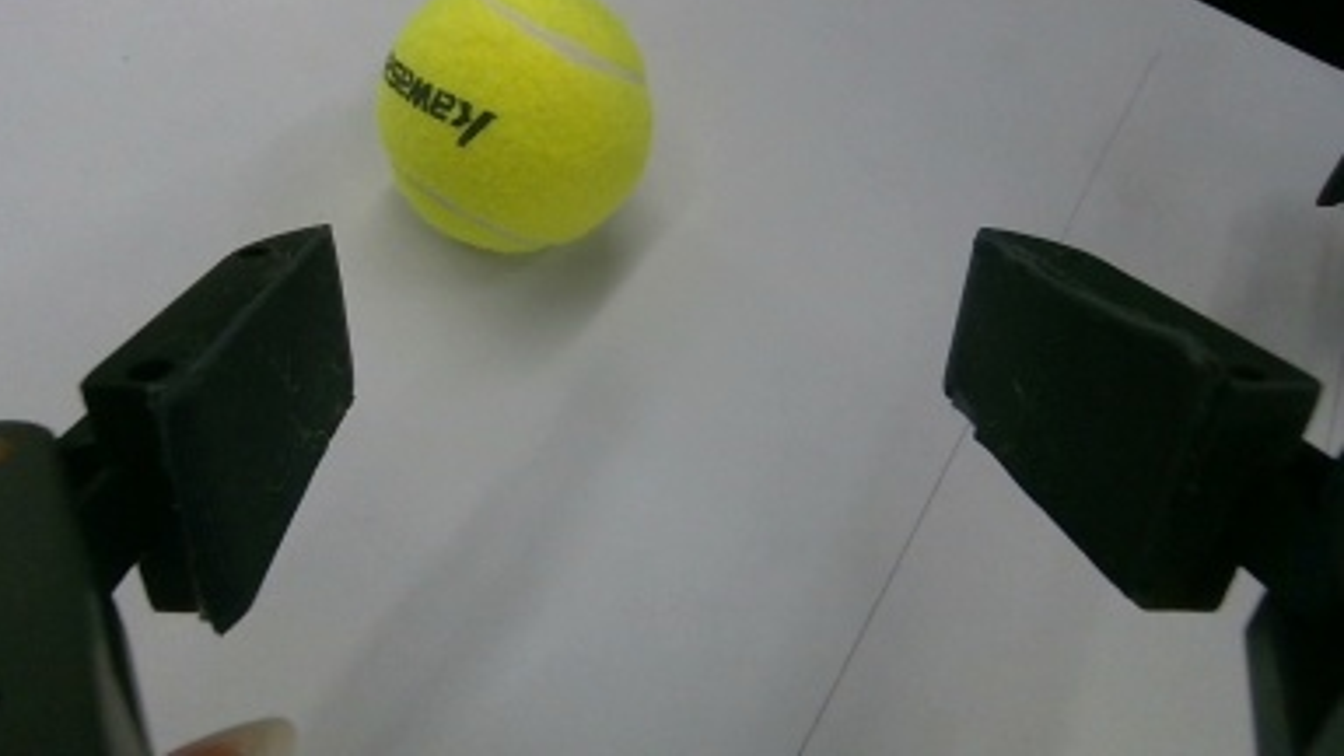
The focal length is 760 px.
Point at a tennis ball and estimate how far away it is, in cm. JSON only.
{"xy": [512, 106], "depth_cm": 15.8}
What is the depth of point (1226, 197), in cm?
28.0
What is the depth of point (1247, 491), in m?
0.067
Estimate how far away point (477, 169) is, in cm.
16.3
